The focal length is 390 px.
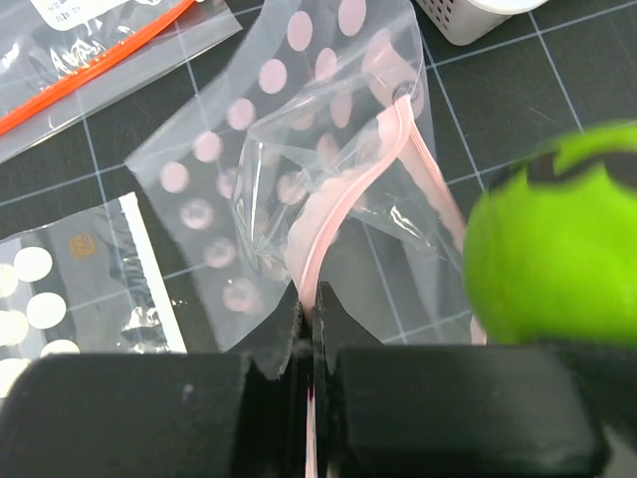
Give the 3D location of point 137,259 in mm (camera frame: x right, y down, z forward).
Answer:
(-153, 15, 329)

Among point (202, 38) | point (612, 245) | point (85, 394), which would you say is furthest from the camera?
point (202, 38)

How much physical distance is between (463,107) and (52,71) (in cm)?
36.8

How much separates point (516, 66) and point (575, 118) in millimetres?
70

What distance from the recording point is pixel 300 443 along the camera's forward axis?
0.221 ft

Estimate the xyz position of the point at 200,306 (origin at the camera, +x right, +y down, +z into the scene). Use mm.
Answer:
(-99, 54, 324)

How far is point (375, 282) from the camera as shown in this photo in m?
0.327

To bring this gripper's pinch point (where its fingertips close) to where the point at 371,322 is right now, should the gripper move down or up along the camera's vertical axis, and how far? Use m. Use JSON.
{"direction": "down", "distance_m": 0.048}

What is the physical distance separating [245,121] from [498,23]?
229 millimetres

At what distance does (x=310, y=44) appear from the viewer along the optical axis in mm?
355

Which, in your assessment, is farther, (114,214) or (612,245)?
(114,214)

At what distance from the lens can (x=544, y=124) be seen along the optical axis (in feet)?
1.130

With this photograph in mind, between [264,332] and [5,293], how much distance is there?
338 mm

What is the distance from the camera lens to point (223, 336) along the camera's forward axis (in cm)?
32.1

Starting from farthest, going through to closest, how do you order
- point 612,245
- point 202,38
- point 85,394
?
point 202,38
point 612,245
point 85,394

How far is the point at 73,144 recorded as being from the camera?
34.3 centimetres

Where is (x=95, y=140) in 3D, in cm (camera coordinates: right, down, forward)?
(-19.9, -8.9, 34.4)

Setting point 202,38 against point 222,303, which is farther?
point 202,38

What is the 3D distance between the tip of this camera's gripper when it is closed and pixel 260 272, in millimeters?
184

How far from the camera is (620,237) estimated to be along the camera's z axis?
0.085 meters

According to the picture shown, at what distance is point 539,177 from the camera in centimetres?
10.5

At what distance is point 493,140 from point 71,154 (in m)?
0.373

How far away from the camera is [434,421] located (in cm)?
3.0

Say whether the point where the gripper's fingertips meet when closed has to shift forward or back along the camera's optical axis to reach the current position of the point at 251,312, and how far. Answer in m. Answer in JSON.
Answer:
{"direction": "forward", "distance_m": 0.174}

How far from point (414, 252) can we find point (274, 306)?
12.6cm

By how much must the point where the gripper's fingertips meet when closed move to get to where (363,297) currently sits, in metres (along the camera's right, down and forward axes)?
(0.040, 0.028, 0.176)

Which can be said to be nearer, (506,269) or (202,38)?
(506,269)
